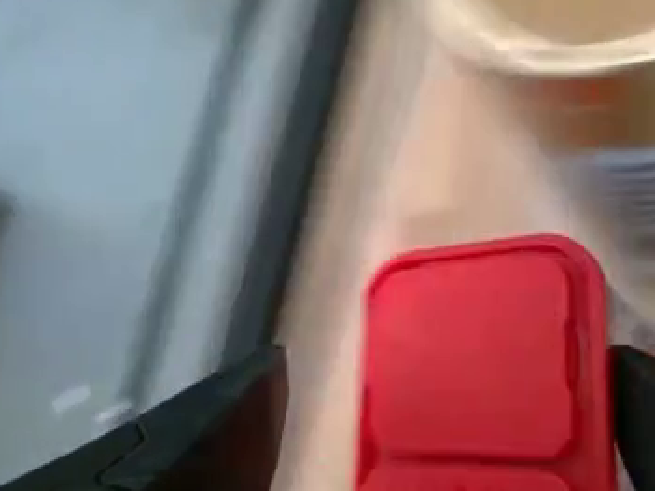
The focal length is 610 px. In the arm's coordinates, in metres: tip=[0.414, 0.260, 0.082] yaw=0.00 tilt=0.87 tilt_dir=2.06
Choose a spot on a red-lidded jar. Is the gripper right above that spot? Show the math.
Red-lidded jar: at (484, 419)
Spot straight below the gripper: (450, 377)
Error right in the image ~ 0.011 m
Error up in the image ~ -0.010 m
Image right, in the arm's axes = (cos(yaw), sin(yaw)) = (cos(0.00), sin(0.00)) = (1.000, 0.000)
Image up, in the arm's axes = (-sin(yaw), cos(yaw)) = (0.000, 1.000)
Move = error right * image right + error up * image up = 0.011 * (1.000, 0.000) + (-0.010) * (0.000, 1.000) = (0.011, -0.010) m
Goal = tip + move = (0.414, 0.260) + (0.011, -0.010) = (0.425, 0.250) m
Distance to move = sqrt(0.011**2 + (-0.010)**2) = 0.015 m
Lined up (within 0.02 m)? 0.015 < 0.02, so yes
